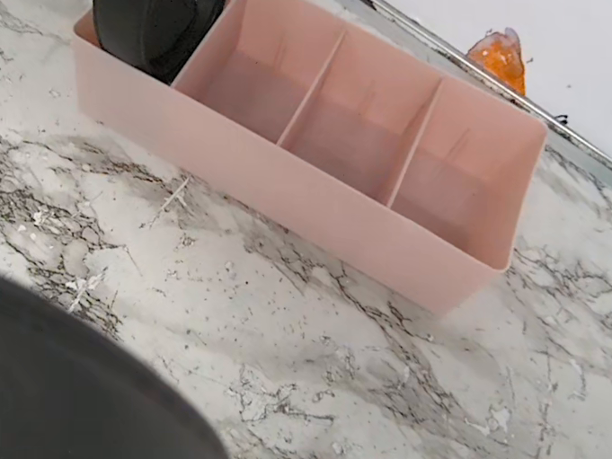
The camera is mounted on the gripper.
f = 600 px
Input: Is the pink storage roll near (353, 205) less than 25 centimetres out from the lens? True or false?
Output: false
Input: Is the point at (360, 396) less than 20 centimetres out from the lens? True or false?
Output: false
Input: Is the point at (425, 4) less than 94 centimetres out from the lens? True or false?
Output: true
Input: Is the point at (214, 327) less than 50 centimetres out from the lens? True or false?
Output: true
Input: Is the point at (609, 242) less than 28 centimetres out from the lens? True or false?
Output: false
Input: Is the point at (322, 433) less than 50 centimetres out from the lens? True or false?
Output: true
